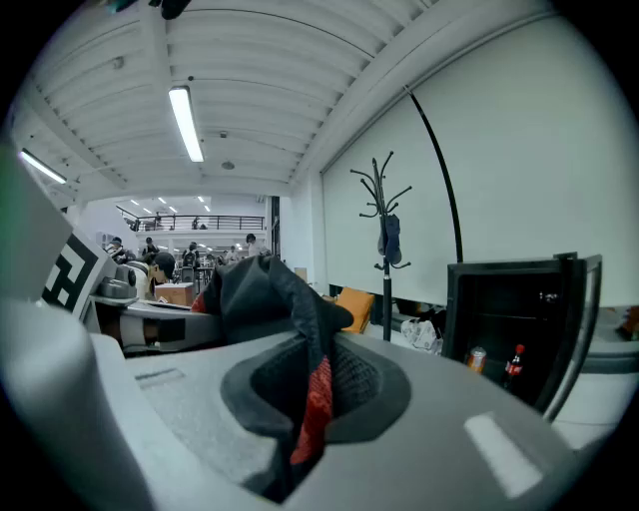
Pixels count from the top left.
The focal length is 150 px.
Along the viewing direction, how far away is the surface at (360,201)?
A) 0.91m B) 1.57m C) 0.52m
B)

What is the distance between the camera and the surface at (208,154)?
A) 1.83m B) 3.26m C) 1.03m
A)

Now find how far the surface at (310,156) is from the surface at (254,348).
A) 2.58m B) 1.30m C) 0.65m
A)

